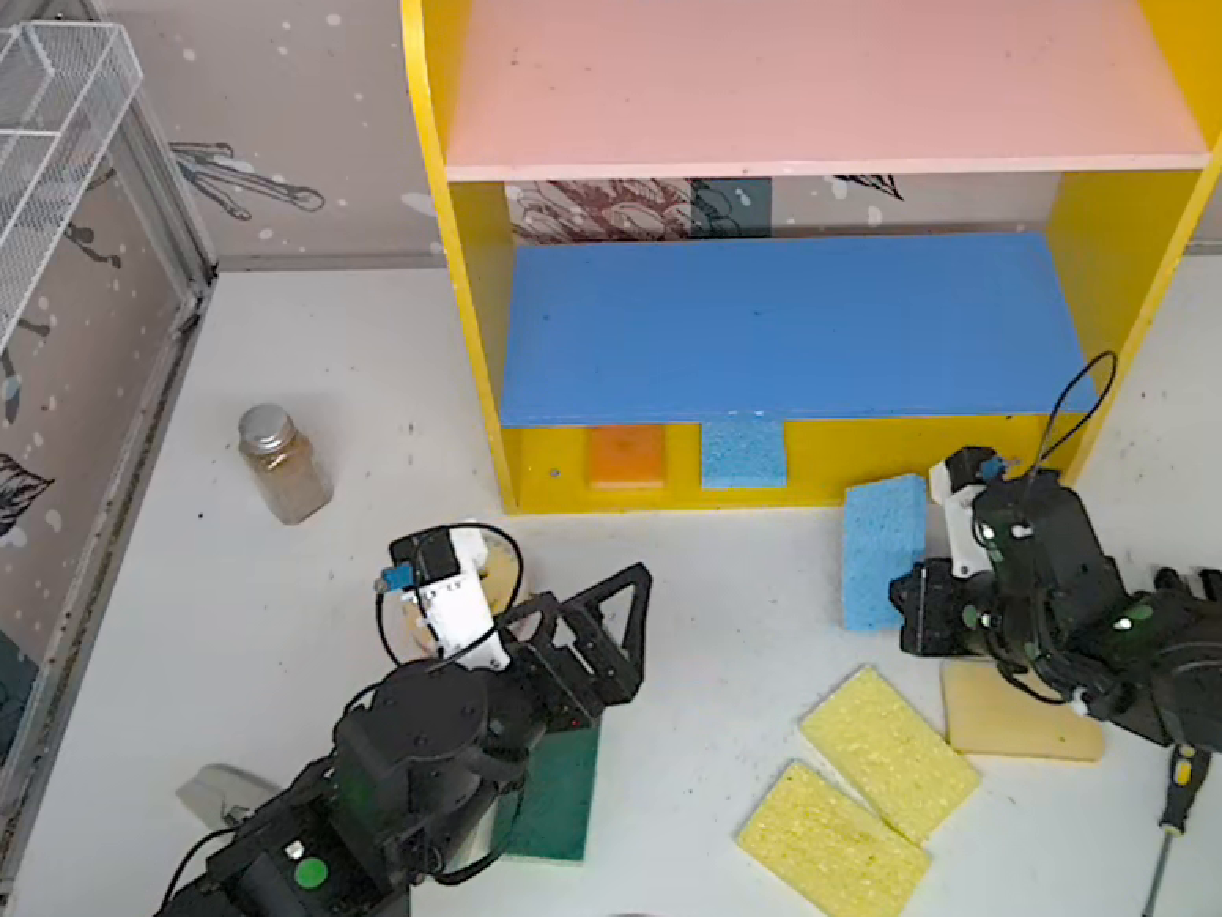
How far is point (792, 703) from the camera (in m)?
0.913
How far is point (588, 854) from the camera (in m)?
0.839
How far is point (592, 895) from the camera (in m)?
0.837
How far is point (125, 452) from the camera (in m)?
1.141
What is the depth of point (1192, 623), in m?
0.652
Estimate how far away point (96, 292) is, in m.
1.130
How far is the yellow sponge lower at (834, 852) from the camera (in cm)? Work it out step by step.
Edges: (759, 794), (909, 909)
Physical size ≈ 12.9 cm
Apparent size = sqrt((909 - 759)^2 + (909 - 794)^2) = 189 px
Focal length ≈ 1140 px
Distance = focal length * physical size / apparent size = 1140 * 12.9 / 189 = 77.8 cm
